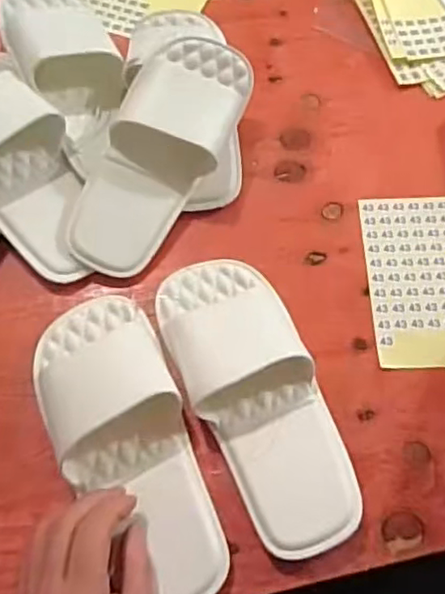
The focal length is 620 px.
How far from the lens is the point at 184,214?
1.808ft

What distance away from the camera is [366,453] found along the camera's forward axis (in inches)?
18.92

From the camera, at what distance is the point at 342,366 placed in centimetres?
50.6

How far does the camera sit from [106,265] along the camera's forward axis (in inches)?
21.16

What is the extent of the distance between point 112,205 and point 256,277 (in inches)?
5.49

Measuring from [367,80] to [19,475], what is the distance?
47.2cm

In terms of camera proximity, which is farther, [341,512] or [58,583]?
[341,512]

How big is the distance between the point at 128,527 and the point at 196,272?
19.4cm

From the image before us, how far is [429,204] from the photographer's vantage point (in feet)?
1.84

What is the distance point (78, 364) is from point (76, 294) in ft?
0.21

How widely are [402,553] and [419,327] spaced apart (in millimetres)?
167

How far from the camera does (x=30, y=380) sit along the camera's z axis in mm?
504

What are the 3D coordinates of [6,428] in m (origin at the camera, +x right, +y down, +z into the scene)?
(-0.158, 0.093, 0.494)

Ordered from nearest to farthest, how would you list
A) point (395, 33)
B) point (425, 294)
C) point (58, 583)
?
point (58, 583), point (425, 294), point (395, 33)

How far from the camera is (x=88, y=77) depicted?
0.57 m

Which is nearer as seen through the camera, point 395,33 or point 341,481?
point 341,481

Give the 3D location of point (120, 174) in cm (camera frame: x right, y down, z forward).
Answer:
(-8.9, -10.9, 54.5)

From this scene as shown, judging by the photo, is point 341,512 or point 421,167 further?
point 421,167

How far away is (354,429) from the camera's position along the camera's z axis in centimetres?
48.8

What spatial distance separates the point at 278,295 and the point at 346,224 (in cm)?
9.7

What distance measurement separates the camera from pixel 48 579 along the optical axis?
0.41 meters

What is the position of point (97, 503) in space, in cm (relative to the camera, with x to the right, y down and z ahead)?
(-7.8, 12.8, 43.0)

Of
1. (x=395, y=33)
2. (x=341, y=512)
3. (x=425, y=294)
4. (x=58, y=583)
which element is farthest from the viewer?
(x=395, y=33)
